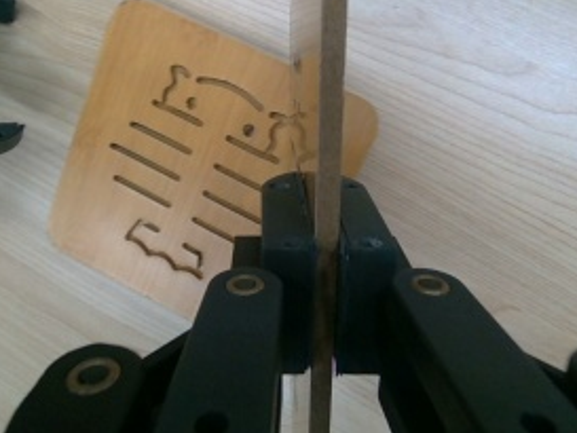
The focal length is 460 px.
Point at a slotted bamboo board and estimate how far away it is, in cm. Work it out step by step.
Pixel: (193, 127)
Edge pixels: (117, 279), (236, 41)
Size in the image = sqrt((236 - 117)^2 + (279 - 41)^2) = 266 px
True size ≈ 14.0 cm
Depth = focal length * true size / size in the image = 460 * 14.0 / 266 = 24.2 cm
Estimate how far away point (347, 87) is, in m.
0.21
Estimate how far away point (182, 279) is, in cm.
23.9
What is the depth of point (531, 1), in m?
0.19
